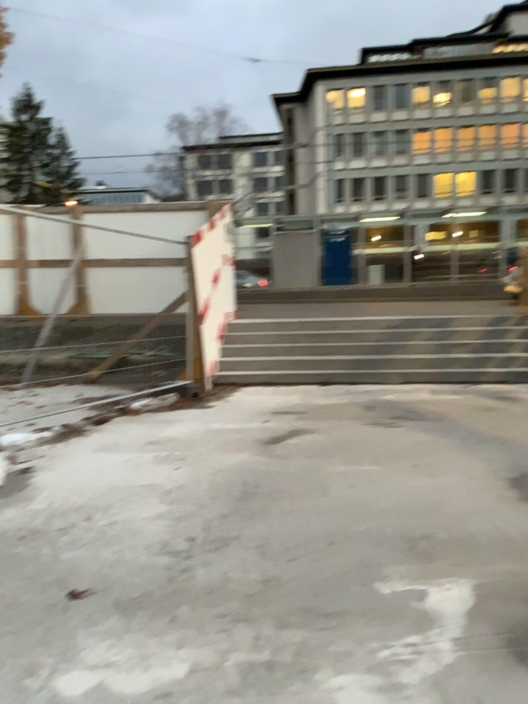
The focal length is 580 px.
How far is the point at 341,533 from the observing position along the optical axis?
3.26 metres

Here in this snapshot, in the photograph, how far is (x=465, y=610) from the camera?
2.50 metres

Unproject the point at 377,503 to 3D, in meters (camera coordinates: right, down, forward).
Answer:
(0.71, 0.99, 3.64)

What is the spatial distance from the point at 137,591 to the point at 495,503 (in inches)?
86.0

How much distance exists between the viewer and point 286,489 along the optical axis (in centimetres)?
391

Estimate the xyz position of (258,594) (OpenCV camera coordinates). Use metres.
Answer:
(-0.02, 1.15, 2.69)

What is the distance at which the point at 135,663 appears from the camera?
2236 mm

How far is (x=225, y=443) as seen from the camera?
4.97 metres

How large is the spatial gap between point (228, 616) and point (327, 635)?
1.44 ft

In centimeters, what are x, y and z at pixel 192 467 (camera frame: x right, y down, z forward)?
(-53, 92, 438)

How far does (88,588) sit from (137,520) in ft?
2.46

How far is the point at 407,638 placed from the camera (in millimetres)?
2336

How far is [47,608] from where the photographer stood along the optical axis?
2627 millimetres

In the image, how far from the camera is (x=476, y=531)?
3232 mm

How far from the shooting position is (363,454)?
4.55 meters

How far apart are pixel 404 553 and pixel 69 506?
83.0 inches
